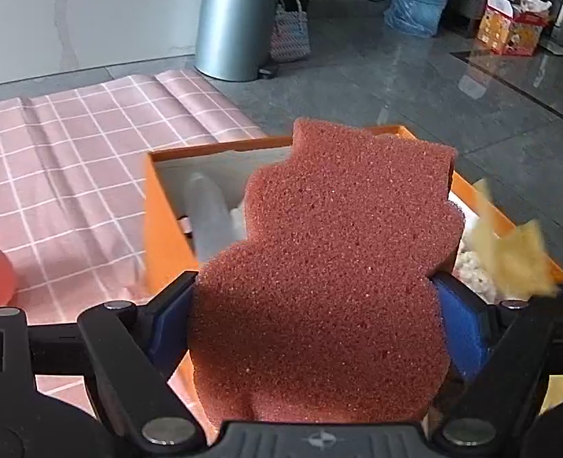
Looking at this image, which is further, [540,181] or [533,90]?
[533,90]

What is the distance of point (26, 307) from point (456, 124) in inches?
61.77

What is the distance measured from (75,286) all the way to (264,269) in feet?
0.908

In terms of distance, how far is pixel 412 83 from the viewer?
184.4 centimetres

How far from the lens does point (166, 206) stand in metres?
0.282

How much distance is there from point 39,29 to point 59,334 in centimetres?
152.3

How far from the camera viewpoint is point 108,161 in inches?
19.33

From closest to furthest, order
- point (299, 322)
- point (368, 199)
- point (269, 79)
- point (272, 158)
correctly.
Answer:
point (299, 322) → point (368, 199) → point (272, 158) → point (269, 79)

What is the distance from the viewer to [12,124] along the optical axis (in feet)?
1.663

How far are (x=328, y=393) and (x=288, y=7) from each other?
183.3 cm

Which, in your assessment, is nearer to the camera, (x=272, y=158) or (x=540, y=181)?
(x=272, y=158)

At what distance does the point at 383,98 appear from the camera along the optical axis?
5.554ft

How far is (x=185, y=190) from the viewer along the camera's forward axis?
0.340 meters

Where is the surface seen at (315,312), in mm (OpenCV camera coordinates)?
(9, 22, 132)

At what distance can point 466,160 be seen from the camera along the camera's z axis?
1.465 meters

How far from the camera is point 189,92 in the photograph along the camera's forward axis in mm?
622

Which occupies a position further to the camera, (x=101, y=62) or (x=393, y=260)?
(x=101, y=62)

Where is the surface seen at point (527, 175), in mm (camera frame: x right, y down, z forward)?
(770, -152, 1470)

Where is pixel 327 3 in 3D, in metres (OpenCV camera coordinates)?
(0.205, -1.050, 2.233)

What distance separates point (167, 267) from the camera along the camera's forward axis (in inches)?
12.11

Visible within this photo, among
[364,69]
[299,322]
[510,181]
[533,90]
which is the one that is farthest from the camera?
[533,90]

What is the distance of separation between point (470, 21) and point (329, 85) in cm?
131.1

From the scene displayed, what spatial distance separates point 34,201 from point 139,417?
16.32 inches
